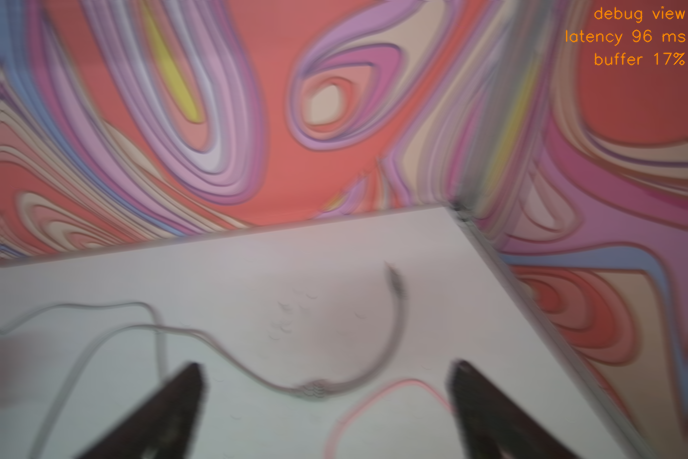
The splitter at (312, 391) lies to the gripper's left.
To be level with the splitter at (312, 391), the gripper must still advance 4 inches.
